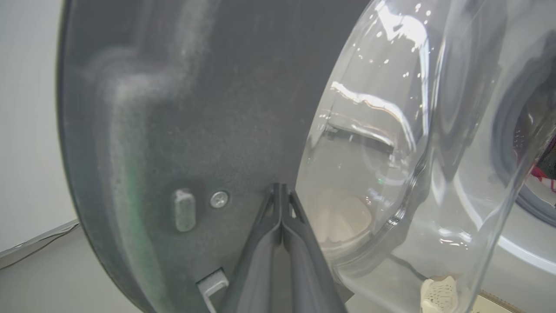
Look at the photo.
In camera coordinates, the spot at pixel (507, 274) has a depth of 14.8 inches.
